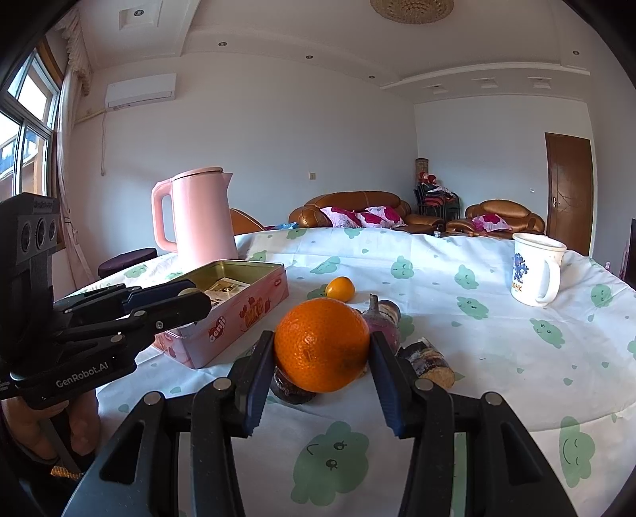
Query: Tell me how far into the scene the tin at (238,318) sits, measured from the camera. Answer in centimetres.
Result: Approximately 26.5 cm.
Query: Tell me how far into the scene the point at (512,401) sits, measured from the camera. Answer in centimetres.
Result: Approximately 13.2 cm.
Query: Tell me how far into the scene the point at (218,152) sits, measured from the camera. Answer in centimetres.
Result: Approximately 225.6 cm.
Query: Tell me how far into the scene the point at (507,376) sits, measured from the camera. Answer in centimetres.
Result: Approximately 15.9 cm.
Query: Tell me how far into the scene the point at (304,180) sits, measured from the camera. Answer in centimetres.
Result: Approximately 296.8 cm.
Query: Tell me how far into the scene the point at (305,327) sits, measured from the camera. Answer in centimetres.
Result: Approximately 10.3 cm.
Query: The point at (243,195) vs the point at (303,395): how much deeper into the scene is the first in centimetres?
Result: Approximately 239.7 cm.
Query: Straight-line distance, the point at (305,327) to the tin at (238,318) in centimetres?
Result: Approximately 18.7 cm.
